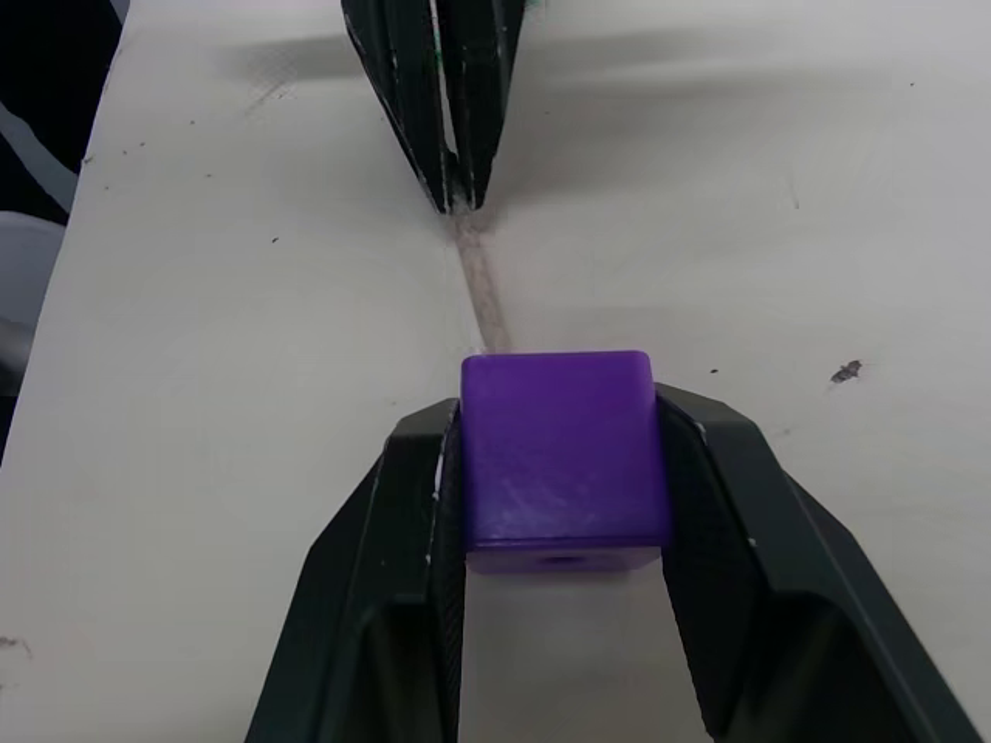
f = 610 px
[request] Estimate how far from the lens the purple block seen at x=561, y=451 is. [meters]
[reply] 0.083 metres or so.
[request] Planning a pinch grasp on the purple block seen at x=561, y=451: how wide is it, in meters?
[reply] Something like 0.027 metres.
